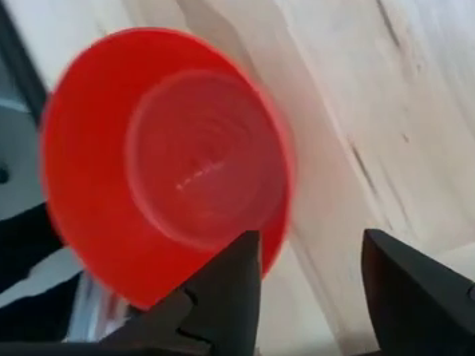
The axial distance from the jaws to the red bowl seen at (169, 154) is 11.8 centimetres.
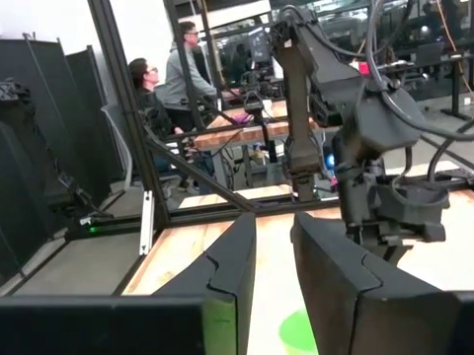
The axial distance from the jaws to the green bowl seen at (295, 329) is 24.1 centimetres.
